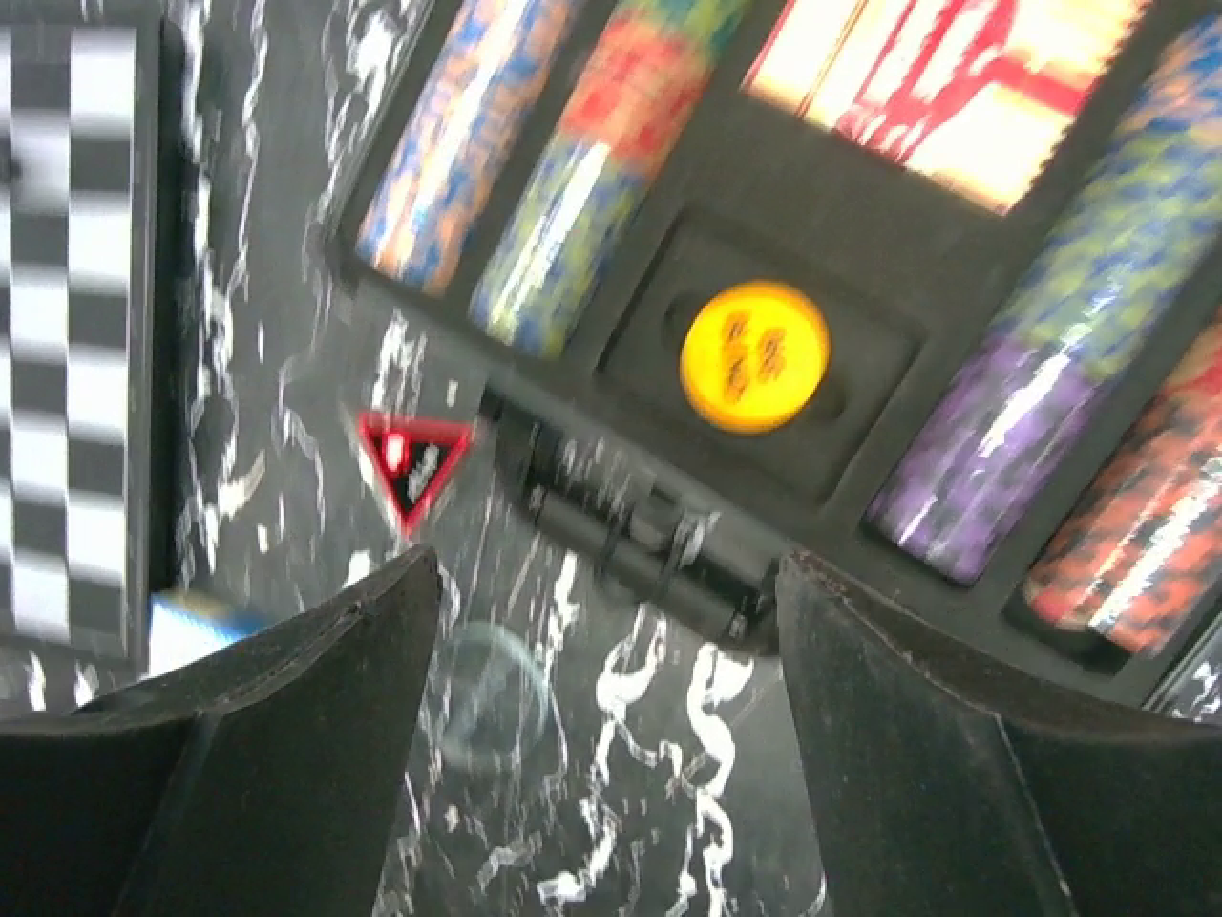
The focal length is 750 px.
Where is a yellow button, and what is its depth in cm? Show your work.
Pixel: (757, 348)
Edge pixels: (714, 423), (793, 291)
Apparent size = √((793 − 714)² + (423 − 291)²) = 154 px
Real size ≈ 5.2 cm
Depth = focal length × real size ÷ apparent size = 750 × 5.2 ÷ 154 = 25.3 cm
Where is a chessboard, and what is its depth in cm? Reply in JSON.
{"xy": [86, 230], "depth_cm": 35.0}
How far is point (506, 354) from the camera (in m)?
0.269
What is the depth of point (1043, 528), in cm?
23.0
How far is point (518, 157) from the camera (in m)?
0.261
